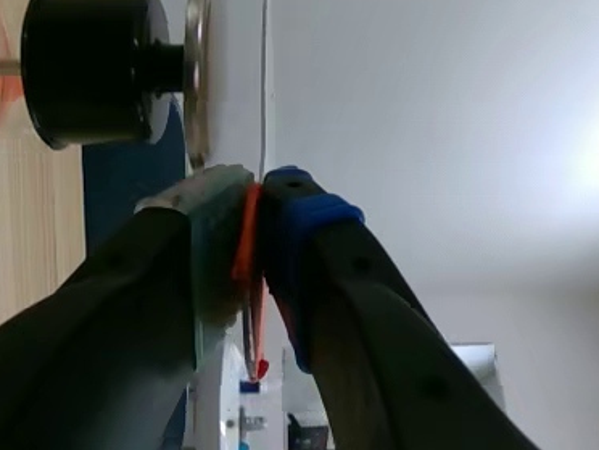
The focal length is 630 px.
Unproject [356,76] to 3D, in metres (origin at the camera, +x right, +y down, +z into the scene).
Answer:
(0.140, -0.361, 1.511)

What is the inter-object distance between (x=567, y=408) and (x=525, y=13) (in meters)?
1.949

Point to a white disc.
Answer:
(266,81)

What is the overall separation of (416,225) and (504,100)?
0.753 metres

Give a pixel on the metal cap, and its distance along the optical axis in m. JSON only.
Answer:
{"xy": [202, 66], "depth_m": 0.140}

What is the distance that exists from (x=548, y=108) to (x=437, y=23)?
46.6 cm

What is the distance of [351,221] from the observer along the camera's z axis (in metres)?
0.105

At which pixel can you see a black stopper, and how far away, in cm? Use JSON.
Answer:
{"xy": [100, 66], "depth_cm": 13.4}

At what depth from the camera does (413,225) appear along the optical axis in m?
2.258

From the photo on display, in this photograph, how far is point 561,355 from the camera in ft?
9.058

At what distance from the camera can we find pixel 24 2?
40.7 centimetres

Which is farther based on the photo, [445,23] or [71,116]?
[445,23]

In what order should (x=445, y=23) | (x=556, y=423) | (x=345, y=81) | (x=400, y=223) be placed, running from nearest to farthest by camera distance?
(x=445, y=23) → (x=345, y=81) → (x=400, y=223) → (x=556, y=423)

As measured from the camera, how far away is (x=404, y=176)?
76.32 inches

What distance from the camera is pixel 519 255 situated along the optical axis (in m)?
2.475

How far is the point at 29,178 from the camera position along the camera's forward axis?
1.398 feet

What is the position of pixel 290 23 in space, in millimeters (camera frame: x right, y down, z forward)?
(-19, -439, 1348)

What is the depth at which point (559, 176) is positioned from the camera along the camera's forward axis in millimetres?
1916

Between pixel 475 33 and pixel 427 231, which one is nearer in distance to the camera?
pixel 475 33

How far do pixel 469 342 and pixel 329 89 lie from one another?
5.421 ft
